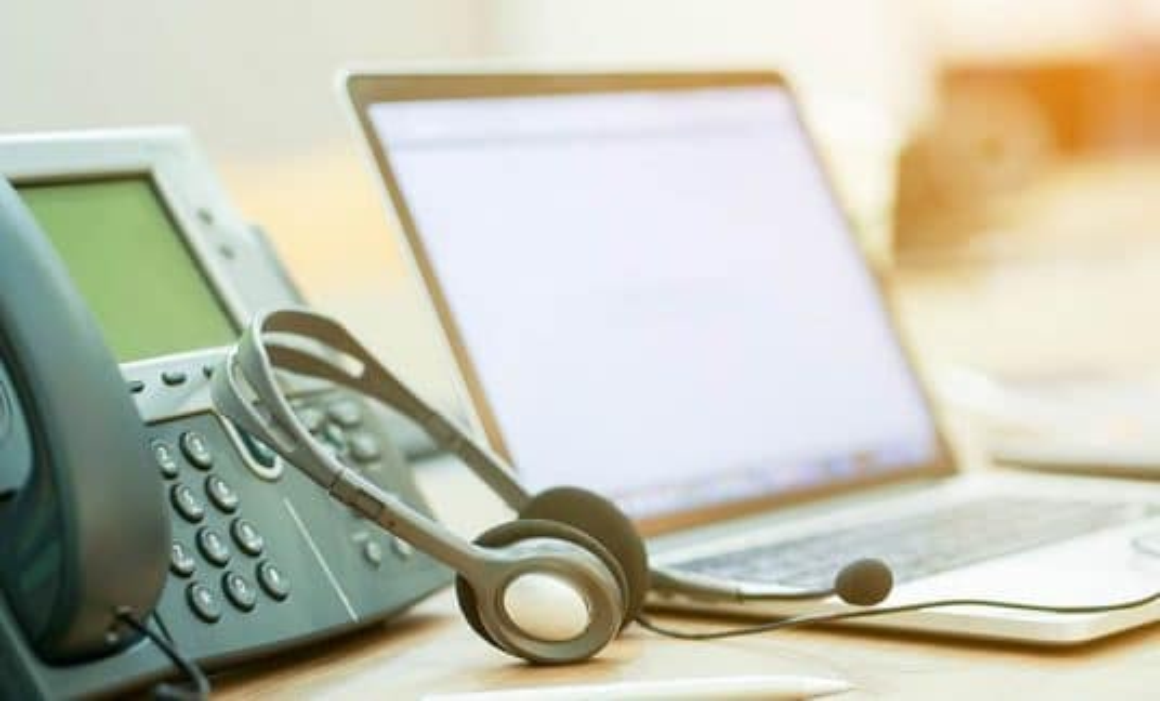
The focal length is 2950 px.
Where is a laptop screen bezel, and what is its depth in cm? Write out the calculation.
Pixel: (574, 85)
Edges: (353, 72), (912, 479)
Size in pixels = √((912 - 353)² + (479 - 72)²) = 691 px
Real size ≈ 29.0 cm
Distance from the camera = focal length × real size / size in pixels = 2950 × 29.0 / 691 = 123.8 cm
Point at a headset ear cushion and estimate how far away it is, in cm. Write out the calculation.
Pixel: (526, 535)
Edges: (455, 587), (596, 539)
Size in pixels = √((596 - 455)² + (587 - 539)²) = 149 px
Real size ≈ 5.1 cm
Distance from the camera = focal length × real size / size in pixels = 2950 × 5.1 / 149 = 101.0 cm
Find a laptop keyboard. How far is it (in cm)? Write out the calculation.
Pixel: (920, 541)
Edges: (678, 567), (1154, 507)
Size in pixels = √((1154 - 678)² + (567 - 507)²) = 480 px
Real size ≈ 19.0 cm
Distance from the camera = focal length × real size / size in pixels = 2950 × 19.0 / 480 = 116.8 cm
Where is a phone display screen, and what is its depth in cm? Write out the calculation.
Pixel: (130, 265)
Edges: (57, 180), (202, 347)
Size in pixels = √((202 - 57)² + (347 - 180)²) = 221 px
Real size ≈ 8.1 cm
Distance from the camera = focal length × real size / size in pixels = 2950 × 8.1 / 221 = 108.1 cm
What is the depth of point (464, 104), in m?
1.248
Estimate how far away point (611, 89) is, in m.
1.318
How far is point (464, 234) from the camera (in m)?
1.213
